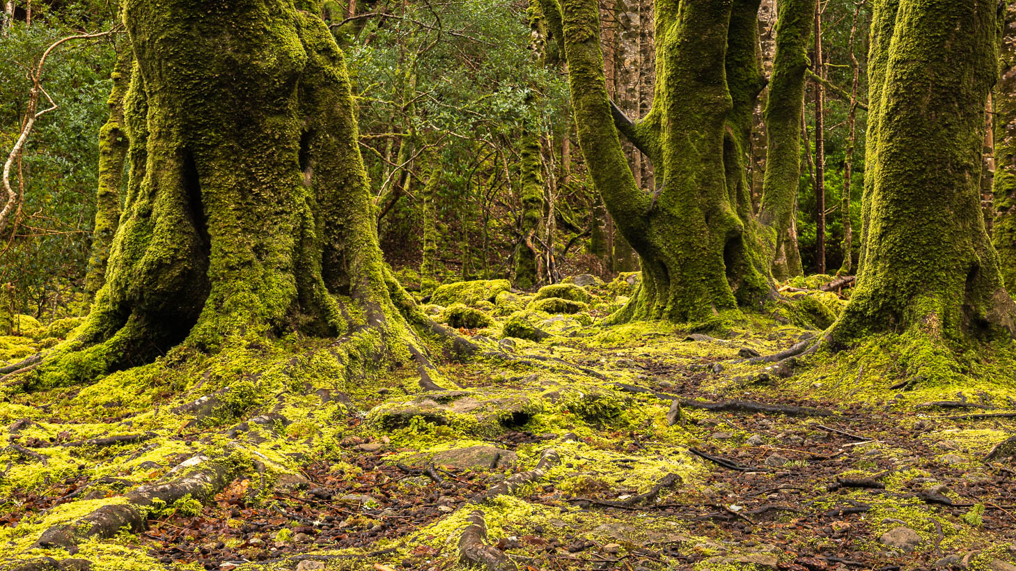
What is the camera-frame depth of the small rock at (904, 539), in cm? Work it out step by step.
Opposite edges: (884, 532), (920, 544)
Physical size parallel to the image plane ≈ 16.5 cm
Size in the image = √((920 - 884)² + (544 - 532)²) = 38 px
Focal length ≈ 710 px
Depth = focal length · physical size / size in the image = 710 · 16.5 / 38 = 308.3 cm
